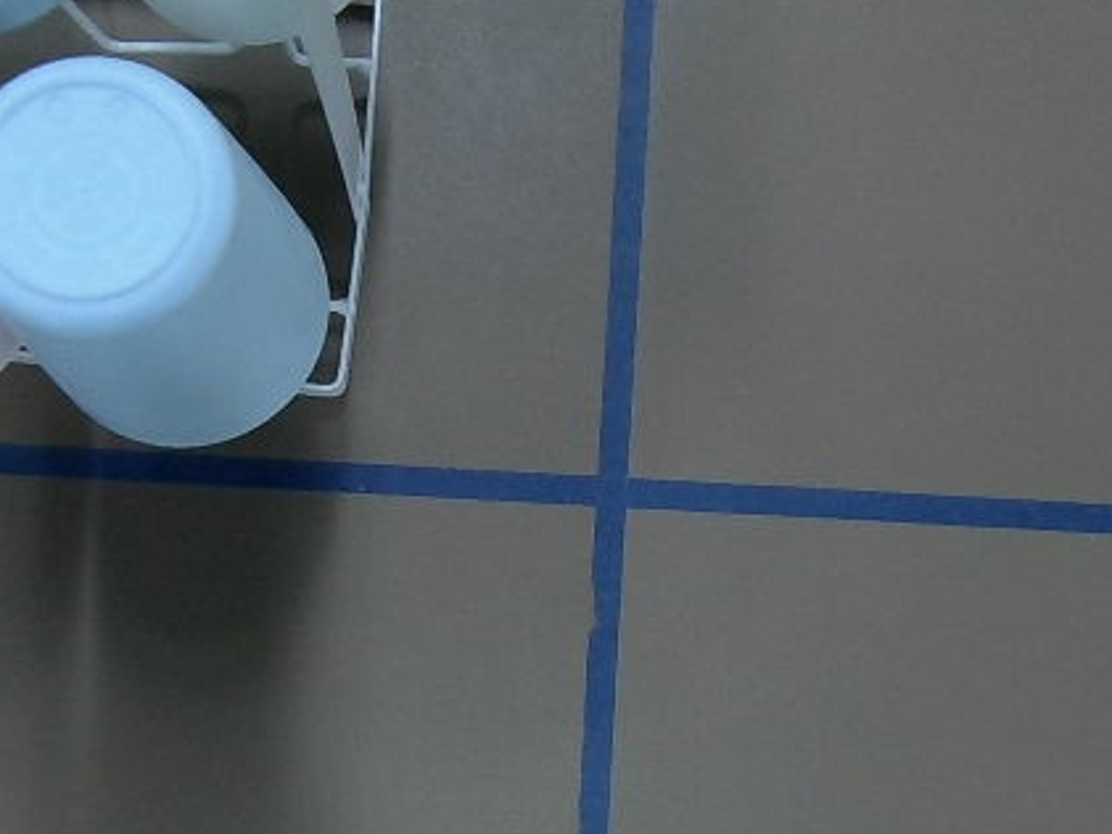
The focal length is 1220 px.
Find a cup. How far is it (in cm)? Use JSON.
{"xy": [117, 228], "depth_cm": 23.5}
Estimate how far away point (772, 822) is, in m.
0.398
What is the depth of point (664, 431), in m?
0.400
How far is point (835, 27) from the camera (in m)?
0.406
